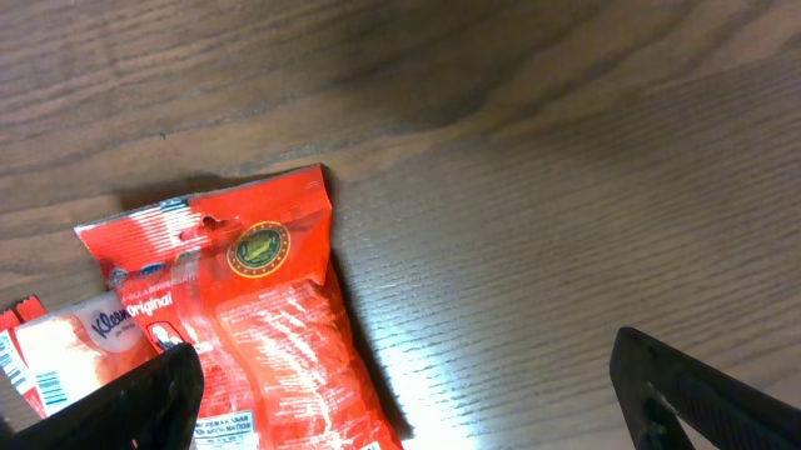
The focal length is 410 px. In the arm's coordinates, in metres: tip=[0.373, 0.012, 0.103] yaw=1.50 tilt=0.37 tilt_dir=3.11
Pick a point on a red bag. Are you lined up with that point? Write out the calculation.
Red bag: pixel (213, 258)
Spot straight below the gripper: (400, 279)
Error right in the image ≈ -0.084 m
Error up in the image ≈ 0.013 m
Image right, in the arm's axes = (cos(yaw), sin(yaw)) = (cos(1.50), sin(1.50)) = (0.071, 0.997)
Image up, in the arm's axes = (-sin(yaw), cos(yaw)) = (-0.997, 0.071)
Move = error right × image right + error up × image up = -0.084 × (0.071, 0.997) + 0.013 × (-0.997, 0.071) = (-0.019, -0.083) m
New position = tip + move = (0.373, 0.012) + (-0.019, -0.083) = (0.354, -0.071) m
Length of the move = √((-0.019)² + (-0.083)²) = 0.085 m
Lined up (within 0.02 m)? 0.085 ≥ 0.02, so no
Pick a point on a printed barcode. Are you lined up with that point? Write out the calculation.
Printed barcode: pixel (48, 381)
Spot straight below the gripper: (400, 279)
Error right in the image ≈ -0.140 m
Error up in the image ≈ -0.034 m
Image right, in the arm's axes = (cos(yaw), sin(yaw)) = (cos(1.50), sin(1.50)) = (0.071, 0.997)
Image up, in the arm's axes = (-sin(yaw), cos(yaw)) = (-0.997, 0.071)
Move = error right × image right + error up × image up = -0.140 × (0.071, 0.997) + (-0.034) × (-0.997, 0.071) = (0.024, -0.142) m
New position = tip + move = (0.373, 0.012) + (0.024, -0.142) = (0.397, -0.130) m
Length of the move = √(0.024² + (-0.142)²) = 0.144 m
Lined up (within 0.02 m)? 0.144 ≥ 0.02, so no
